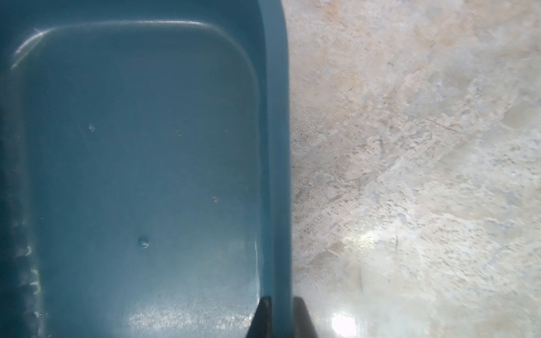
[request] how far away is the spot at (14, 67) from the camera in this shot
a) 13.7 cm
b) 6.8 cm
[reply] a)
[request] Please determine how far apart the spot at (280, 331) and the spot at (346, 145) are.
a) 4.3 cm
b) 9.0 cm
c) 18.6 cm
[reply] b)
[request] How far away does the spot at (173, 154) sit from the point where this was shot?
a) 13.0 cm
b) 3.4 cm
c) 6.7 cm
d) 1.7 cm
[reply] a)
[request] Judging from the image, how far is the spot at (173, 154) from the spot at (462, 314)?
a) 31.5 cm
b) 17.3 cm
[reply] b)
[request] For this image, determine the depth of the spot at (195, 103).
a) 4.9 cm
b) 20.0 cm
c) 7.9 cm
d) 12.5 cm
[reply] d)
